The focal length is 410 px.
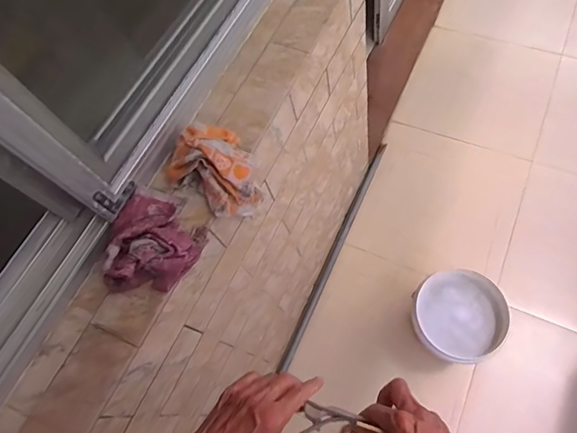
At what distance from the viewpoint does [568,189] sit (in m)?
1.578

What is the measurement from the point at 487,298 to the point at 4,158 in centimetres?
120.4

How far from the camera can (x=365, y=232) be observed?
1611 mm

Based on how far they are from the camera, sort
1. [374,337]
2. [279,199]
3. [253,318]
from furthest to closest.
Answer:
1. [374,337]
2. [253,318]
3. [279,199]

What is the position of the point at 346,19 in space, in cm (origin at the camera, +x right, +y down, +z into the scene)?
(13.3, -45.1, 92.9)

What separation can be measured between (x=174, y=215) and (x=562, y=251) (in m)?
1.430

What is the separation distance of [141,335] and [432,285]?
3.063ft

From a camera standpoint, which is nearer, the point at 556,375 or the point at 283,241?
the point at 283,241

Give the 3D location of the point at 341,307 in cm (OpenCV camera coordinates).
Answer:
(19.6, 33.2, 150.7)

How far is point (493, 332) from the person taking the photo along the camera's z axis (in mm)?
1167

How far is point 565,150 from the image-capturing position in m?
1.688

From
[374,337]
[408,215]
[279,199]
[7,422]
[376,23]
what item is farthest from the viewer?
[376,23]

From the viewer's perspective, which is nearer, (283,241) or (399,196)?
(283,241)

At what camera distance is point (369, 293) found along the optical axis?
1.514m

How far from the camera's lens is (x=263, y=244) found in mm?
942

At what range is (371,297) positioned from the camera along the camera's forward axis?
1.509 m

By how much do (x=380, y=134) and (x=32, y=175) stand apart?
143.4 centimetres

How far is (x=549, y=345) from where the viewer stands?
137.2 centimetres

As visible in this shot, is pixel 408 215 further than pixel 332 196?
Yes

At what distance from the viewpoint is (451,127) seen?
181.6 centimetres

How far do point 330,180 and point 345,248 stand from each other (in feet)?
1.361

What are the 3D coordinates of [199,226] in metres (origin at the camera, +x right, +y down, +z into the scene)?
(-0.142, 0.015, 0.678)

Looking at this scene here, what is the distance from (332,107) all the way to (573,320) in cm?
112.3
